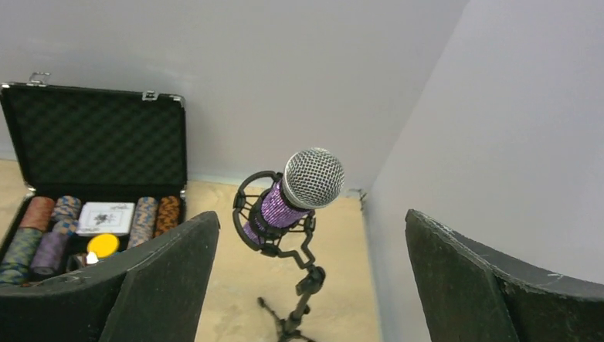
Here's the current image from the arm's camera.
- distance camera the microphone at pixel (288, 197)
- around 28.0cm
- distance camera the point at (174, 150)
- around 69.6cm
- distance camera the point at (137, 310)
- around 7.2cm
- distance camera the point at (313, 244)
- around 74.7cm
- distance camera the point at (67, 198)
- around 66.4cm
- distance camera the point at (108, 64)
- around 63.0cm
